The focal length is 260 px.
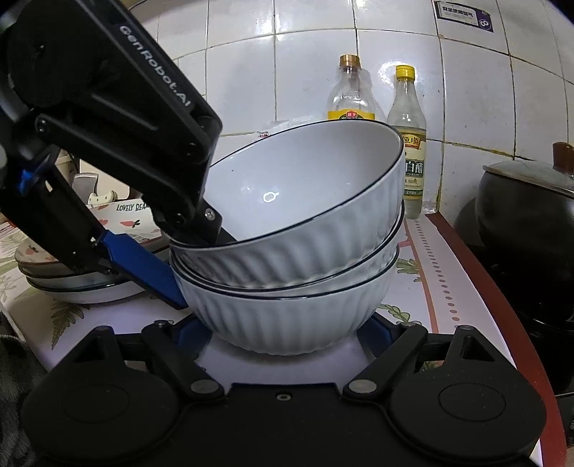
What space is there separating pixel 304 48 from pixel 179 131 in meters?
0.467

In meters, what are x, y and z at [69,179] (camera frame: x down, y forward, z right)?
(-0.225, 0.630, -0.680)

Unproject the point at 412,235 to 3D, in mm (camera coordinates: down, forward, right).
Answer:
(-19, 323, 170)

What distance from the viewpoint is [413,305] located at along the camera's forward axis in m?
0.181

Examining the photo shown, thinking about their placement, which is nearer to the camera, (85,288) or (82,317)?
(85,288)

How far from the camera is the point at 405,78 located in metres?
0.326

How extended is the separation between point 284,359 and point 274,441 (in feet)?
0.328

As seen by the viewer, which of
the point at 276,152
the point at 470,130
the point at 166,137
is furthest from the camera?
the point at 470,130

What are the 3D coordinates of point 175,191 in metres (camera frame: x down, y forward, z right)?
(-0.019, 0.080, -0.035)

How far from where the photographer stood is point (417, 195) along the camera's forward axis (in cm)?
37.6

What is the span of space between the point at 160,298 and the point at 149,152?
0.089m

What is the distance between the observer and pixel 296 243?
7.4cm

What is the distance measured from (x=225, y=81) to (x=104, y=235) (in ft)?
1.576

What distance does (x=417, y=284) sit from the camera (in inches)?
8.28

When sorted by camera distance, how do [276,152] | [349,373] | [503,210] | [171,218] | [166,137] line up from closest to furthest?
[166,137] < [171,218] < [349,373] < [276,152] < [503,210]

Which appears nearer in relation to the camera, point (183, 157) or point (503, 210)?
point (183, 157)

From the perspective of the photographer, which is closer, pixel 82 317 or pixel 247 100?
pixel 82 317

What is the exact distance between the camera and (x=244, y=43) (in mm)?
411

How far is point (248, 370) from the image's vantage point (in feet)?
0.431

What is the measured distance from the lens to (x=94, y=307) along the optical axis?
0.175 metres

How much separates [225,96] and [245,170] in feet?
1.384

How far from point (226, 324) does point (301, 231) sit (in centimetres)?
5.2

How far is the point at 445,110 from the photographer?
0.353 metres
